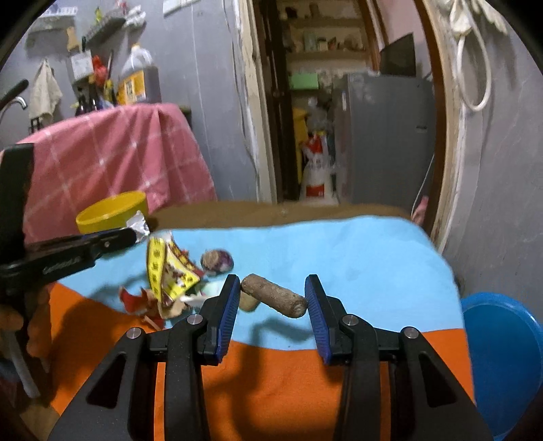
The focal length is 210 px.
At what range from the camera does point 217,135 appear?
648mm

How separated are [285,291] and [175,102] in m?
0.773

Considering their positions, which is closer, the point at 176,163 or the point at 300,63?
the point at 176,163

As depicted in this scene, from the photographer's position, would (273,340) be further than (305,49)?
No

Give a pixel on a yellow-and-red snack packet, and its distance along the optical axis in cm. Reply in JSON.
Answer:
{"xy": [170, 276], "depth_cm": 16.7}

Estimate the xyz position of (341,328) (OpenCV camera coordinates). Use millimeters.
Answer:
(30, 42, 74)

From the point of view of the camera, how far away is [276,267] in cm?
20.0

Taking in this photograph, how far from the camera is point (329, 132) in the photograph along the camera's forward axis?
55.79 inches

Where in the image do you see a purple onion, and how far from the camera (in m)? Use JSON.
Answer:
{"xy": [217, 261], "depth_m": 0.212}

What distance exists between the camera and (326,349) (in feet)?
0.223

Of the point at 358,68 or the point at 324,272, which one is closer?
the point at 324,272

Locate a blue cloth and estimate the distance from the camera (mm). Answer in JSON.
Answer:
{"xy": [356, 258], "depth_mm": 174}

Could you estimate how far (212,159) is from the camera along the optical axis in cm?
69.3

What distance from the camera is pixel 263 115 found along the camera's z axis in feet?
1.995

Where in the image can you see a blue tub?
(502, 356)

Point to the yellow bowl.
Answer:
(112, 211)

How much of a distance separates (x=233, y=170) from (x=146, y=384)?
706 mm

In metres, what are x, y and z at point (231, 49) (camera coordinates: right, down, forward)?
(-0.121, -0.573, 0.485)

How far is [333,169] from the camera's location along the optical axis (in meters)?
1.522

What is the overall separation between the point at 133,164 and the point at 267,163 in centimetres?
42.7

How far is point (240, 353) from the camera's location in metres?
0.124

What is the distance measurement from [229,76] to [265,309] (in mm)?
680
